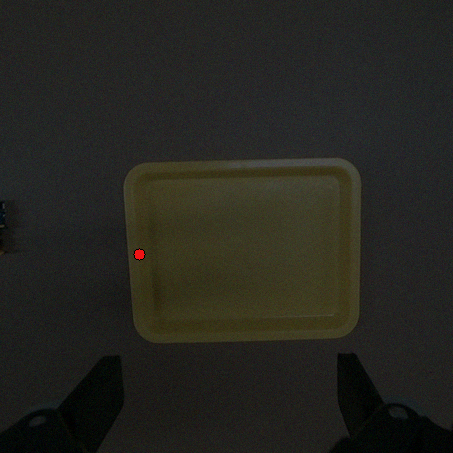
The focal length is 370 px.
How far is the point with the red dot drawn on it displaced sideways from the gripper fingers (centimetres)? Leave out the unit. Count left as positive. +15.1
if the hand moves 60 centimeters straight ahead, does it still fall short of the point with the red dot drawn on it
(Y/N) N
